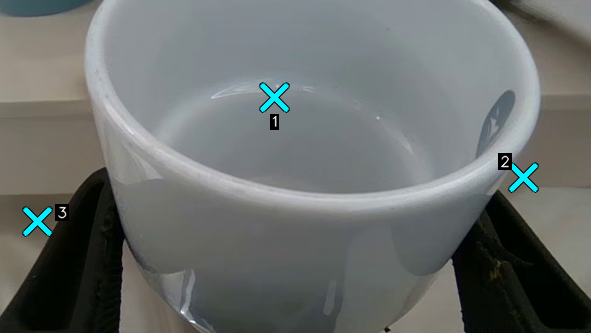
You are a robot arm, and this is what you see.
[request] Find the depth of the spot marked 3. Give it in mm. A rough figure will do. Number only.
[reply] 649
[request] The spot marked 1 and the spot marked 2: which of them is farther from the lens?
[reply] spot marked 2
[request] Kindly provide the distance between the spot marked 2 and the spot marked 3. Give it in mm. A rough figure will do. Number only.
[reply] 592
